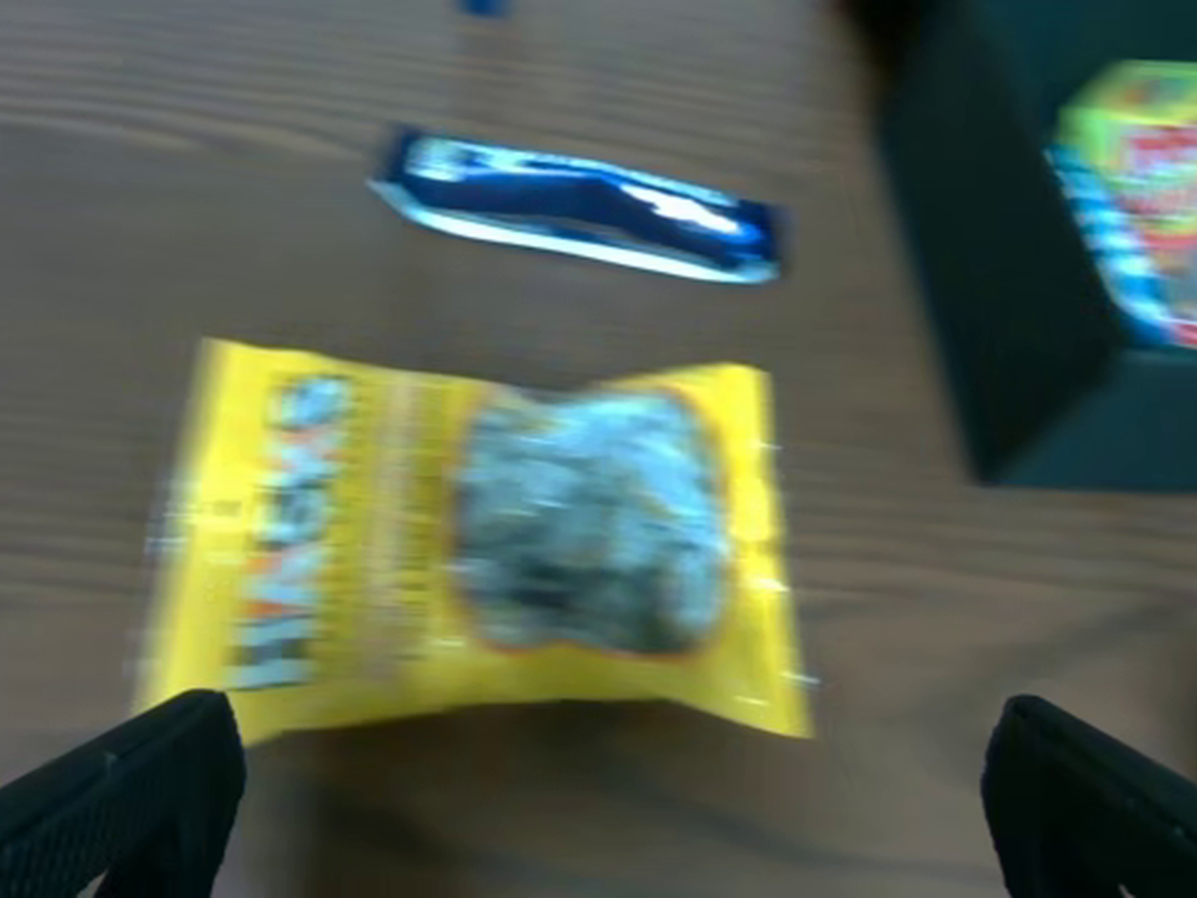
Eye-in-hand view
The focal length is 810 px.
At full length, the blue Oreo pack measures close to 14.5 cm.
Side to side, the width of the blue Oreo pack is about 3.4 cm.
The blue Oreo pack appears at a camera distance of 28.7 cm.
